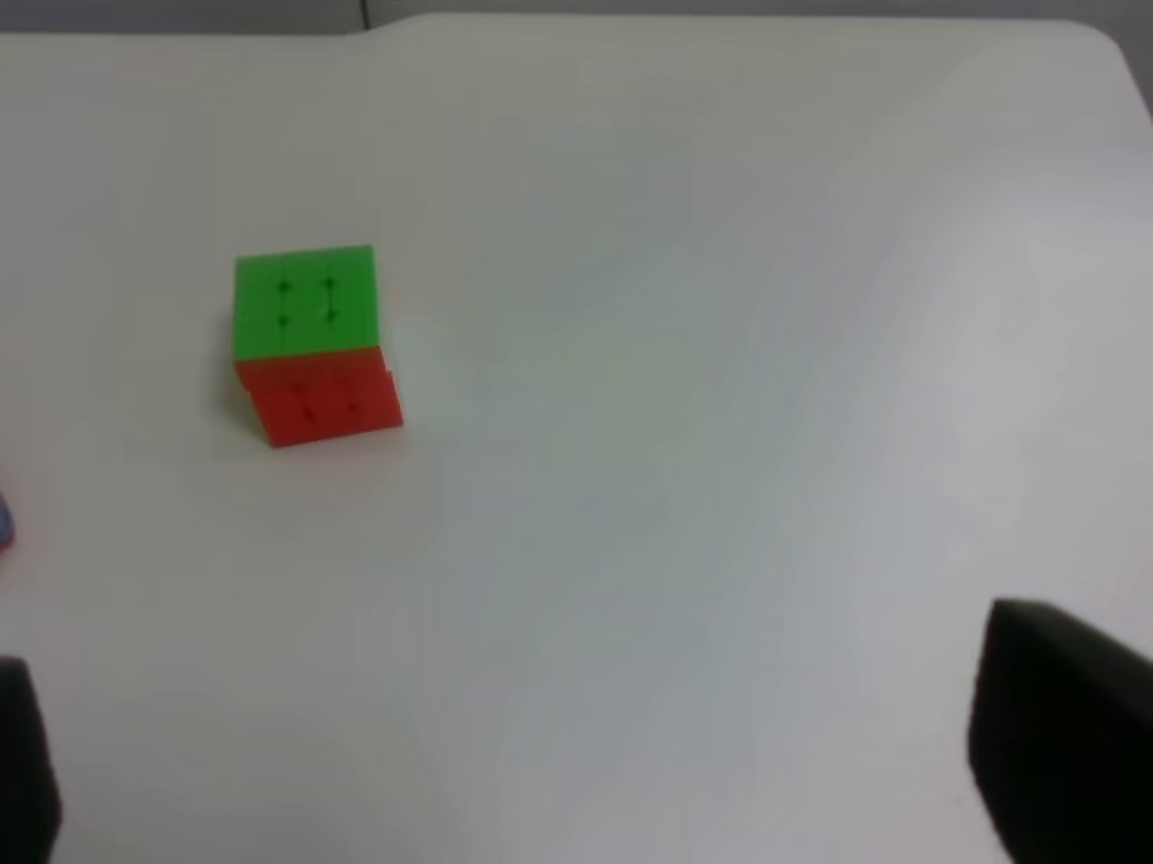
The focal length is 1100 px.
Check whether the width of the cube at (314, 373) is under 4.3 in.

Yes

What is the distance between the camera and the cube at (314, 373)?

16.5 in

